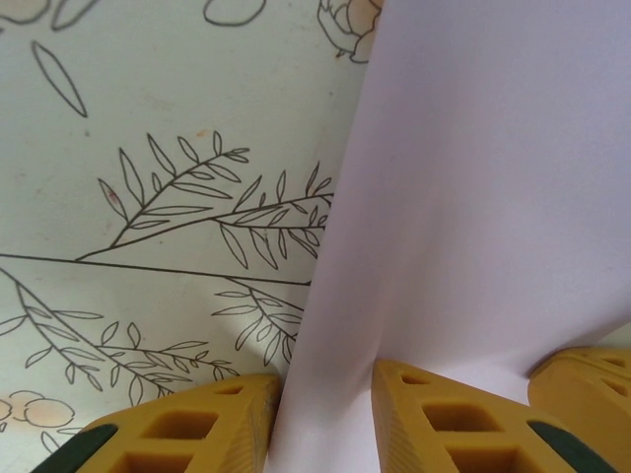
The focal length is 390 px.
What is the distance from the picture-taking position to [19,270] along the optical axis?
62mm

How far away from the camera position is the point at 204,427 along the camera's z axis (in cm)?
7.3

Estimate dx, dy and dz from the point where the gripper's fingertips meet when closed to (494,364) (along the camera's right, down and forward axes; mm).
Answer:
(47, -1, 9)

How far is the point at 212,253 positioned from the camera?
0.223 feet

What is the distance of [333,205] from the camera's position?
0.068 m

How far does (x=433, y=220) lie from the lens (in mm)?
74

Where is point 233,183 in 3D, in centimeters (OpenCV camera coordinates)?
(-1.3, -0.8, 6.2)

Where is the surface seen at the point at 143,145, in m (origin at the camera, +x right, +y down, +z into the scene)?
(-0.024, -0.013, 0.056)

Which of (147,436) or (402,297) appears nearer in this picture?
(147,436)

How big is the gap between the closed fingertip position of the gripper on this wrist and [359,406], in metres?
0.015

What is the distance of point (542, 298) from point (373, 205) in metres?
0.056

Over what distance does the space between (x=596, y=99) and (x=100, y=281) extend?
93 mm

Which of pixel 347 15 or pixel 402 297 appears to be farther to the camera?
pixel 402 297

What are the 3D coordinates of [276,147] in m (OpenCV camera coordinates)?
(-0.005, -0.014, 0.061)

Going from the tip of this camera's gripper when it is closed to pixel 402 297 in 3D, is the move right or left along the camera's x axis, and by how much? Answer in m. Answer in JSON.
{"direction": "right", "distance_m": 0.018}

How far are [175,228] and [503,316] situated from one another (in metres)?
0.078

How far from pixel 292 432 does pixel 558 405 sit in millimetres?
70

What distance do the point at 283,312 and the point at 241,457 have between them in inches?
1.05

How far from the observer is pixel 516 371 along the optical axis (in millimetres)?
108

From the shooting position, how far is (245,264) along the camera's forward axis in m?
0.071

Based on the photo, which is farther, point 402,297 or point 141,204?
point 402,297

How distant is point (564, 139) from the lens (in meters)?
0.072

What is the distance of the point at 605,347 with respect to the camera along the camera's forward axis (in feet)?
0.368

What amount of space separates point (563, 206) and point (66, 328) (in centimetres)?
10.0
